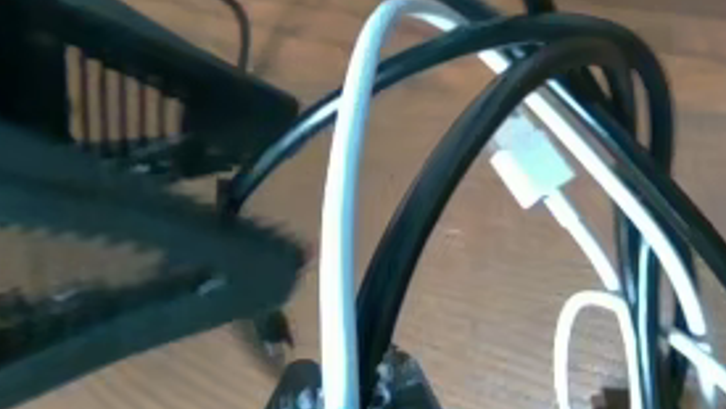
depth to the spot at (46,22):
18.0 cm
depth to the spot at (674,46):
28.6 cm
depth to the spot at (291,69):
39.4 cm
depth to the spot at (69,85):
18.9 cm
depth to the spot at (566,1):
31.2 cm
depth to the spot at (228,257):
14.6 cm
